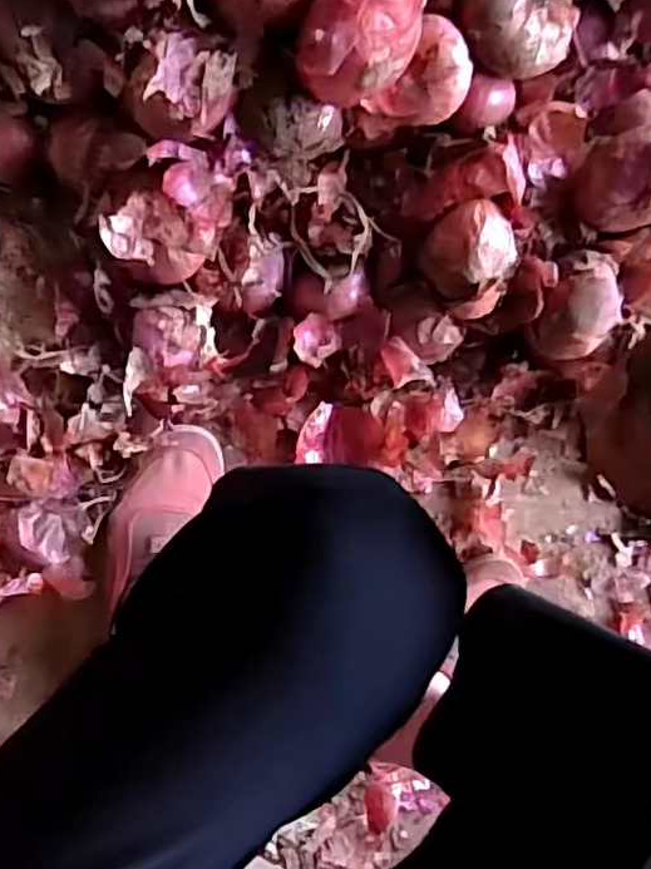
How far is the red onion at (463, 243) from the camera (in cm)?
62.7
